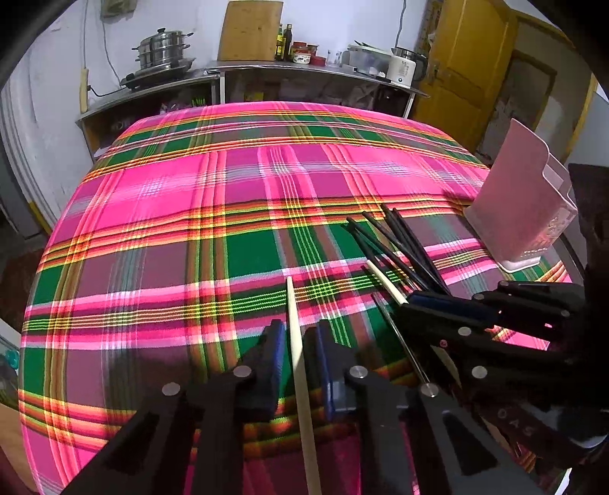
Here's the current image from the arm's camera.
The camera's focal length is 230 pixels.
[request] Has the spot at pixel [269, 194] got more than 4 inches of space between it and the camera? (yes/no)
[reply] yes
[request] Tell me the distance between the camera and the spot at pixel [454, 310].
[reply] approximately 4.4 inches
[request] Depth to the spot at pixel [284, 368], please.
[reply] approximately 4.5 inches
